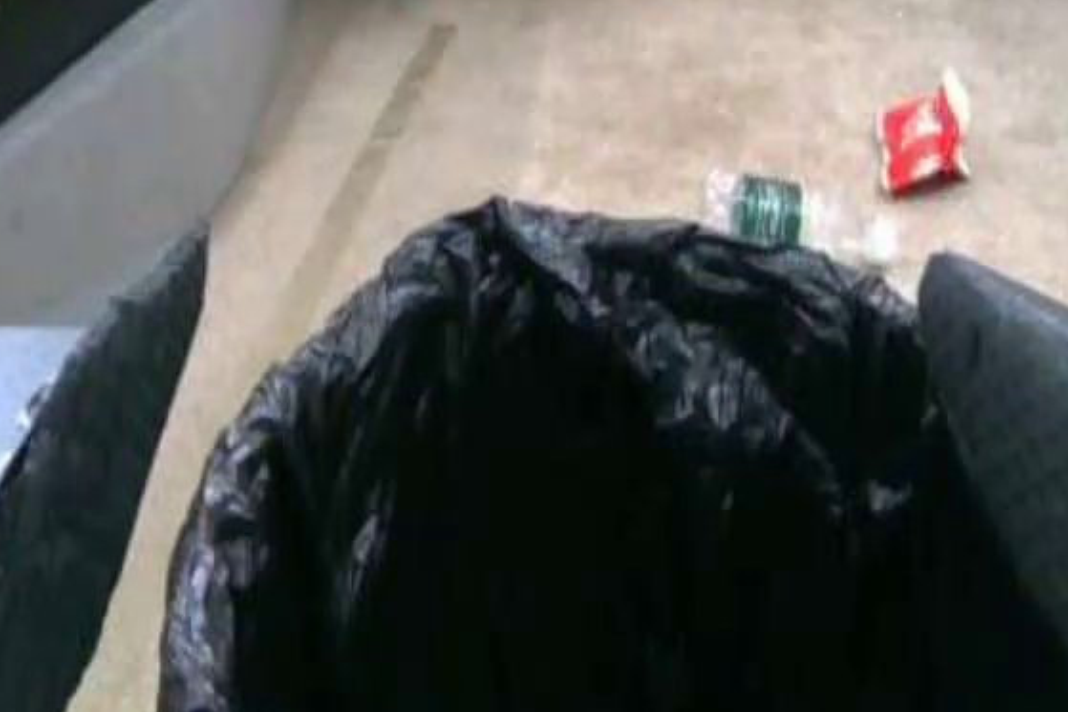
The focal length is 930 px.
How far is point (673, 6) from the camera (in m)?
1.441
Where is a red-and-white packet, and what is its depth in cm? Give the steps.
Pixel: (919, 130)
Opposite edges: (878, 137), (969, 127)
Apparent size = √((969 − 878)² + (137 − 127)²) = 92 px
Real size ≈ 10.1 cm
Depth = focal length × real size ÷ apparent size = 930 × 10.1 ÷ 92 = 102.1 cm
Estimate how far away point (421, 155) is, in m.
1.099
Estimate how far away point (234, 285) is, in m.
0.903
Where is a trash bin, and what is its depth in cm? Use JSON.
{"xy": [587, 569], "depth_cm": 37.2}
